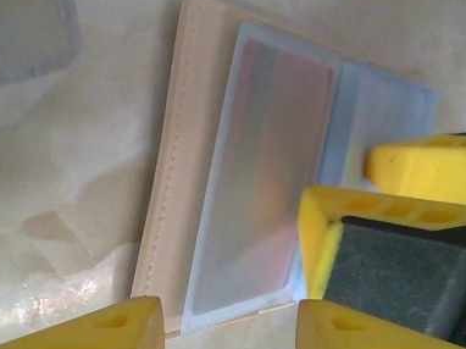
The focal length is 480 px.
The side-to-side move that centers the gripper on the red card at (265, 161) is 12 millimeters to the right.
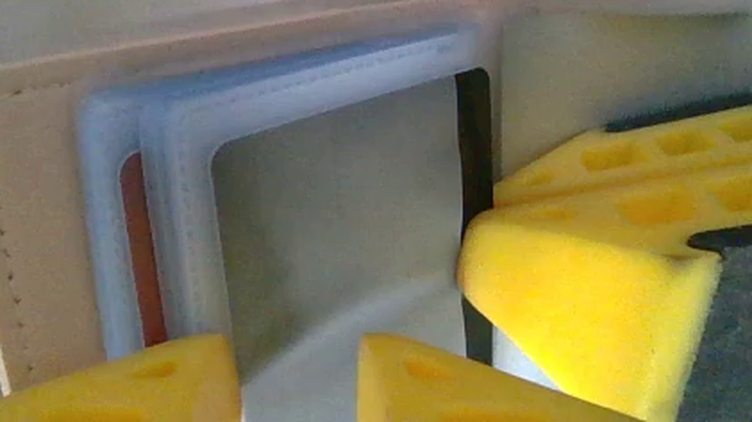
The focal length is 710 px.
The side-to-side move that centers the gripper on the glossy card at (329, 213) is 6 millimeters to the right.
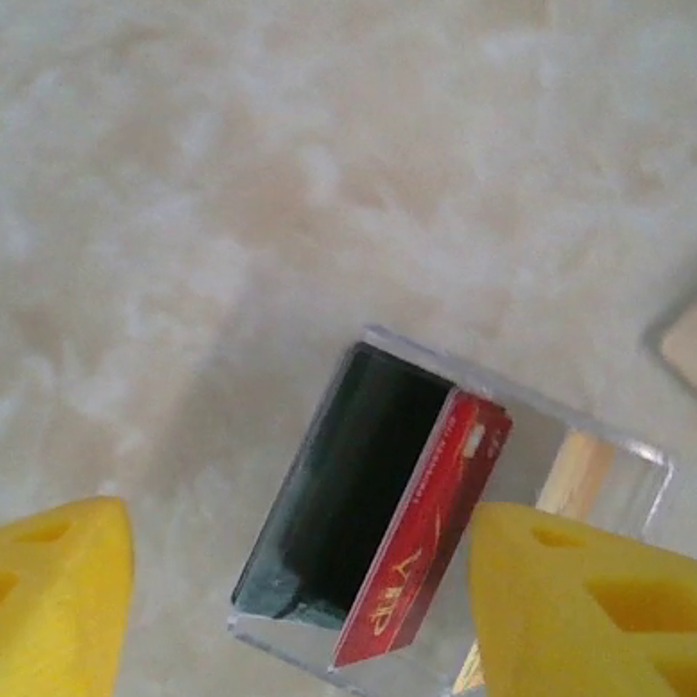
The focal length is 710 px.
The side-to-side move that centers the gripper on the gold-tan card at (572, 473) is 81 millimeters to the right.
